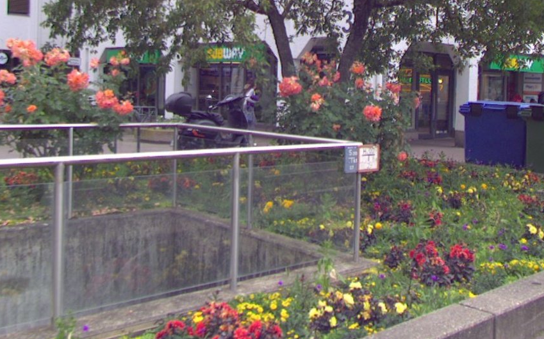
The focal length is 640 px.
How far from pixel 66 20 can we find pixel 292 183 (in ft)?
15.6

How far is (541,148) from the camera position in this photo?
9.86m

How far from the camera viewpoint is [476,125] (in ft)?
35.6

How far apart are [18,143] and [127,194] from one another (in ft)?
4.25

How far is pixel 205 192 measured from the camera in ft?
25.0

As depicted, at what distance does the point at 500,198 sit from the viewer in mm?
7373

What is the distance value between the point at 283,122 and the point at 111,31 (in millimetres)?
4747

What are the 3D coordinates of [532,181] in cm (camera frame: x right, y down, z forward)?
(341, 14, 835)

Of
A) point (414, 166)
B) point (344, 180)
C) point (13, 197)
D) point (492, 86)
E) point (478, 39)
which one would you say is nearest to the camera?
point (13, 197)

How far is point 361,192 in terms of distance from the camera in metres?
7.48

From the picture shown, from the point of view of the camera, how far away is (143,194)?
7219mm

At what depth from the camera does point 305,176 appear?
728cm

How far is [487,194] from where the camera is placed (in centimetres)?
748

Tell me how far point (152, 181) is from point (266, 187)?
1397 mm

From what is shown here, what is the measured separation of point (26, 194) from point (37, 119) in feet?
4.35

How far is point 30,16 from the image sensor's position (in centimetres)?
2664

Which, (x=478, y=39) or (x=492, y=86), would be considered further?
(x=492, y=86)

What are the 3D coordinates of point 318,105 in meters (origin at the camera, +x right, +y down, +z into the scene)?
(0.47, -0.63, 6.43)

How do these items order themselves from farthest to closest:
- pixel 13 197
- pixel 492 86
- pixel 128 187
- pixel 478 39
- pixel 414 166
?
pixel 492 86 → pixel 478 39 → pixel 414 166 → pixel 128 187 → pixel 13 197

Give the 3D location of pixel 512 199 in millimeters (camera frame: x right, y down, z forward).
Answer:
(2748, 319, 7345)

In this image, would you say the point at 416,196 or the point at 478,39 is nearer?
the point at 416,196

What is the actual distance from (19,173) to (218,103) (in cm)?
504

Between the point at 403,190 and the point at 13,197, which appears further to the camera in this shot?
the point at 403,190
